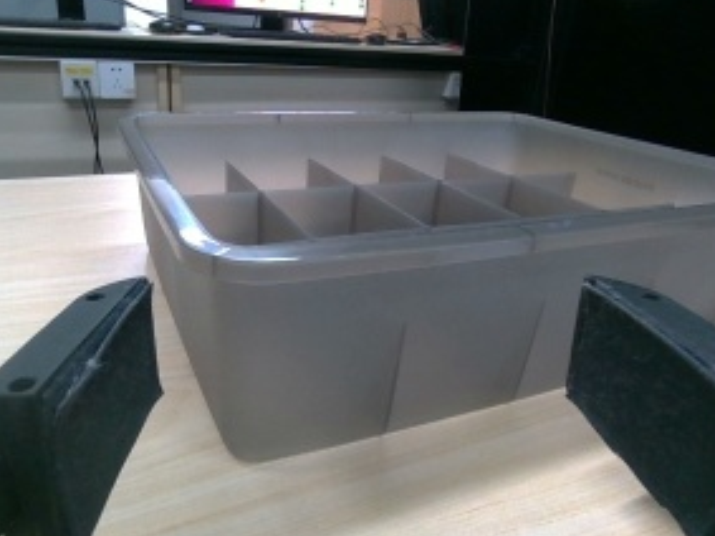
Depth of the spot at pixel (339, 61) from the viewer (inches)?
51.2 in
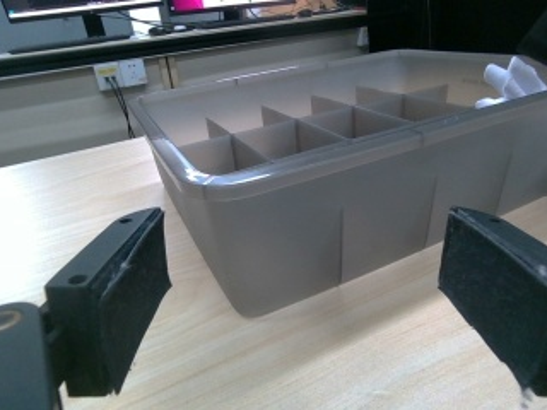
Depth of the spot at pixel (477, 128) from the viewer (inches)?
6.9 in
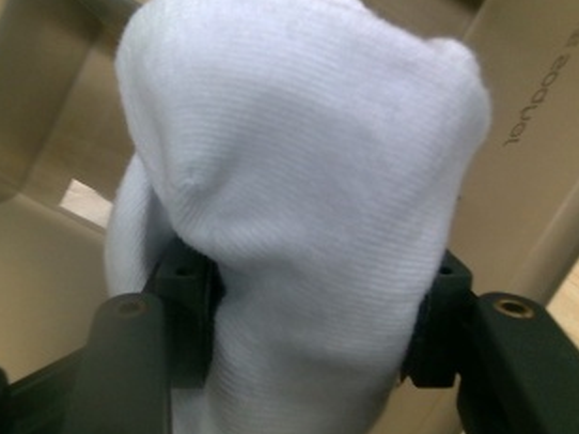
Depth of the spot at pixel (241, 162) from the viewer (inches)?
2.5 in
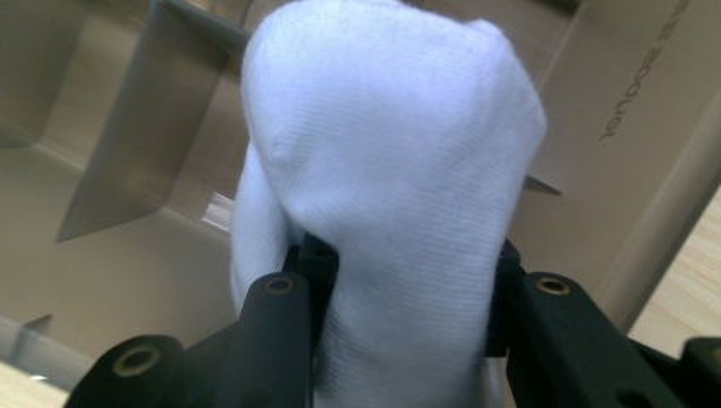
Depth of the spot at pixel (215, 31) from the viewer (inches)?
4.2 in
